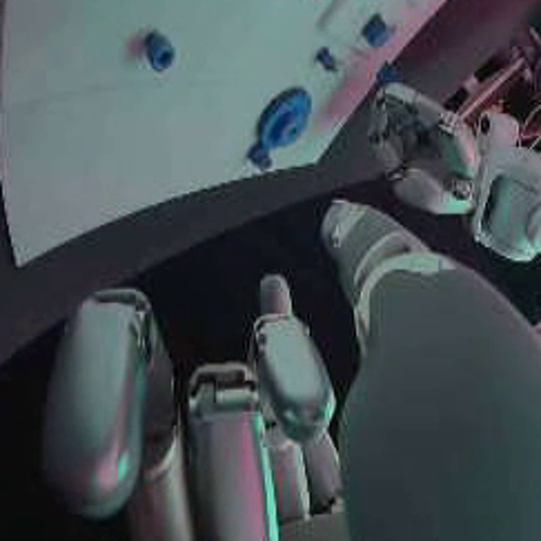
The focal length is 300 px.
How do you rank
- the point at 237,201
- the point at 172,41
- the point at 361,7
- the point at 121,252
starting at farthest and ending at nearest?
1. the point at 237,201
2. the point at 121,252
3. the point at 361,7
4. the point at 172,41

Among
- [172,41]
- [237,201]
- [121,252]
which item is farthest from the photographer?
[237,201]

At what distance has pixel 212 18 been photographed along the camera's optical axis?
169 millimetres

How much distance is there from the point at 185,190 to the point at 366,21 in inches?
8.33

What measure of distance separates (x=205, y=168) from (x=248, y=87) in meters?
0.077

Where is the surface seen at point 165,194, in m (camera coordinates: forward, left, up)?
(0.278, 0.098, 0.057)

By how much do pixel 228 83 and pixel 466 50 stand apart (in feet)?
1.509

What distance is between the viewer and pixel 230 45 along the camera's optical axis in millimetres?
196

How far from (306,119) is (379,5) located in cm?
11.7

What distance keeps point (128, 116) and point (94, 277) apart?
5.88 inches

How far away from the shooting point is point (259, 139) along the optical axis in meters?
0.313

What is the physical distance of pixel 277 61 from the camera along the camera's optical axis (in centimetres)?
23.7

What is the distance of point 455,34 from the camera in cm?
35.4

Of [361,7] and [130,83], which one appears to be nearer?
[130,83]

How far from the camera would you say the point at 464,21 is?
32.9cm

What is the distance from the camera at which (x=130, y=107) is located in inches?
7.09

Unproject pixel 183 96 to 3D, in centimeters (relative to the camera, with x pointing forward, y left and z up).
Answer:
(20.6, 6.5, 9.9)

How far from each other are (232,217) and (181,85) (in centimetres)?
23.5

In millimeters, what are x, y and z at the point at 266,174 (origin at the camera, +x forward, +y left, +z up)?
(396, 8, 100)

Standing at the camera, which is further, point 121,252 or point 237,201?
point 237,201

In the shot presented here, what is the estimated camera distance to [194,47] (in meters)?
0.179

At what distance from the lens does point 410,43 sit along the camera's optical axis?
0.322m

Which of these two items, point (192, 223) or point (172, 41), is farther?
point (192, 223)
